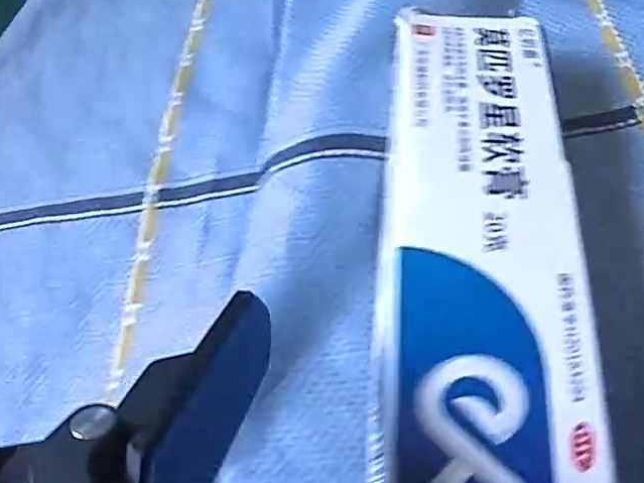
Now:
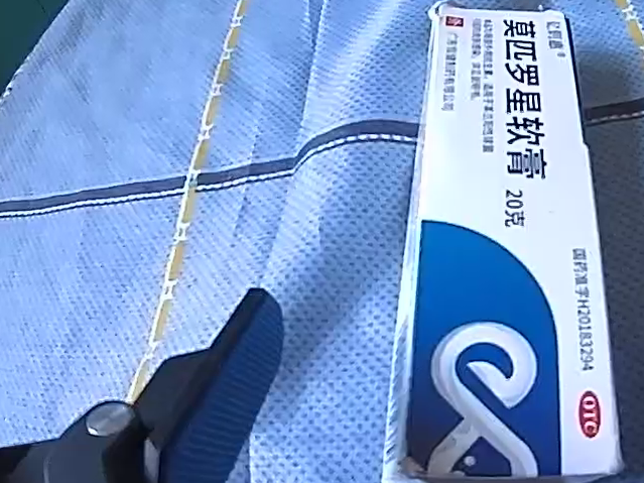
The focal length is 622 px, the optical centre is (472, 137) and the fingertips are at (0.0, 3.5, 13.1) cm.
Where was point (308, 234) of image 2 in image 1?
[275, 256]
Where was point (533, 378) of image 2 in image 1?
[524, 412]
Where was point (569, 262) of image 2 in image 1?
[555, 288]
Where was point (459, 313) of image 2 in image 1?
[442, 345]
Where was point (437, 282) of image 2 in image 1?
[419, 314]
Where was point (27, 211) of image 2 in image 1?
out of view
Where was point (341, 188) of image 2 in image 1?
[307, 206]
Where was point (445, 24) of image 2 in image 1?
[415, 33]
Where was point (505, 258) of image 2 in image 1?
[487, 286]
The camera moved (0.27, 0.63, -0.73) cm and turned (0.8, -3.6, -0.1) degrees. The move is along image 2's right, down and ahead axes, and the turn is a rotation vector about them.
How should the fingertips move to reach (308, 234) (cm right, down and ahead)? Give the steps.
Same point in image 1: (275, 256)
Lens distortion: small
Corrected for the turn = (275, 256) rotated by (-0.8, 3.6, 0.1) degrees = (317, 263)
Parallax in y = 263 - 234 = 29 px
Pixels from centre = 263 - 137 = 126 px
Depth = (focal length * move down - pixels from centre * move ahead) / parallax = (622 * 0.63 - 126 * (-0.73)) / 29 = (391.86 - (-91.98)) / 29 = 483.84 / 29 = 16.7 cm
Right of the camera = (x - centre x) * depth / focal length = (308 - 472) * 16.7 / 622 = -4.4 cm
Down from the camera = (y - centre y) * depth / focal length = (234 - 137) * 16.7 / 622 = 2.6 cm
Offset = (right, down, depth) - fingertips = (-4.4, 2.6, 16.7) - (0.0, 3.5, 13.1) = (-4.4, -0.9, 3.6) cm
Between the fingers? no
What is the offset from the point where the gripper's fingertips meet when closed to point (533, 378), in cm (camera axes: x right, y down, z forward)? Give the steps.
Same point in image 1: (524, 412)
Lens distortion: too large to triangulate
Depth by eye ~ 11.3 cm
Right of the camera ~ 1.2 cm
Down from the camera ~ 4.6 cm
Offset = (right, down, depth) - fingertips = (1.2, 4.6, 11.3) - (0.0, 3.5, 13.1) = (1.2, 1.1, -1.8) cm
Between the fingers? yes
